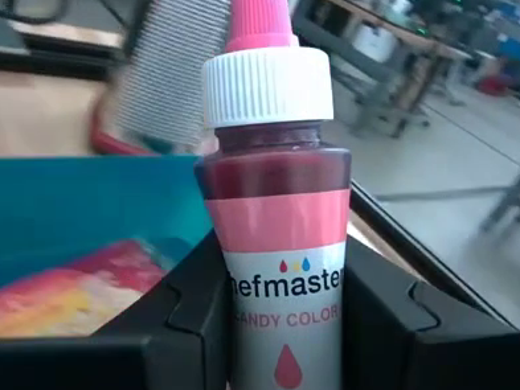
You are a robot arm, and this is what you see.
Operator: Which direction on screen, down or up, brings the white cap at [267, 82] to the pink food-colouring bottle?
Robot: down
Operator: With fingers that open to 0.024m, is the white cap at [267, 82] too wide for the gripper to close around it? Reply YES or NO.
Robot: NO
